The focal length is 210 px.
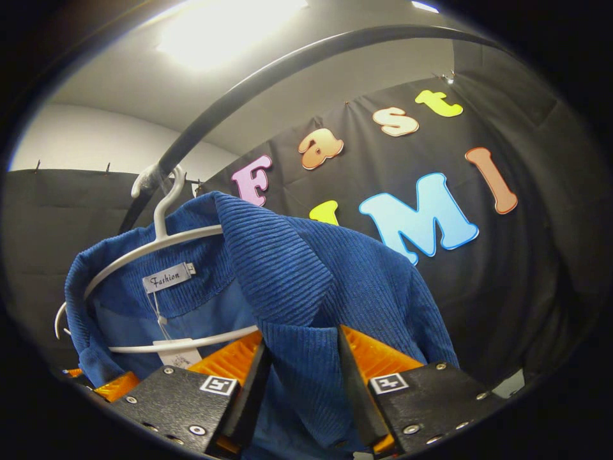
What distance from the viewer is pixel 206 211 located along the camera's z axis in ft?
0.460

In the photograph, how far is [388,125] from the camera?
73.3 cm

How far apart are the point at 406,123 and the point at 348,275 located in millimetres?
886

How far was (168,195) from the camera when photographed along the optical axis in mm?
147

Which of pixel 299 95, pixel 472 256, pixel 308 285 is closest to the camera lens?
pixel 308 285

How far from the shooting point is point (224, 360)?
3.29 inches

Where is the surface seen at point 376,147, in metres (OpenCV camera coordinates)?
(0.280, -0.376, 0.725)

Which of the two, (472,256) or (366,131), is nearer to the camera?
(472,256)

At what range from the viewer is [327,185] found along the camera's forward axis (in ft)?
2.538

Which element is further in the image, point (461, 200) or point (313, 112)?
point (313, 112)

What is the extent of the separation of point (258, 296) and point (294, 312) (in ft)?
0.076

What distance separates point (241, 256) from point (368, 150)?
784 mm

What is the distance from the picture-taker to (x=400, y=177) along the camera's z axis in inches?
24.89

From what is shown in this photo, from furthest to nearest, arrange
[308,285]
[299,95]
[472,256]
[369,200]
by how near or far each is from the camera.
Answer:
1. [299,95]
2. [369,200]
3. [472,256]
4. [308,285]

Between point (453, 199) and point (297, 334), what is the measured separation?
649 mm

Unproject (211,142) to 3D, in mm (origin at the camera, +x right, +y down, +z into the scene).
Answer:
(-1024, -1091, 1863)

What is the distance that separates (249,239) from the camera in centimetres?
11.6

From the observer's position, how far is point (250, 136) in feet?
6.554

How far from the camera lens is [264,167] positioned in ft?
3.097

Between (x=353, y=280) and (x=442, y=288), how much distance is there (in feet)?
1.667

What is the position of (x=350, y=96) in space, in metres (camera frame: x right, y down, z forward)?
(0.465, -1.579, 1.658)

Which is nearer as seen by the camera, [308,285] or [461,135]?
[308,285]

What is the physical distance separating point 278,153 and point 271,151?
0.054m
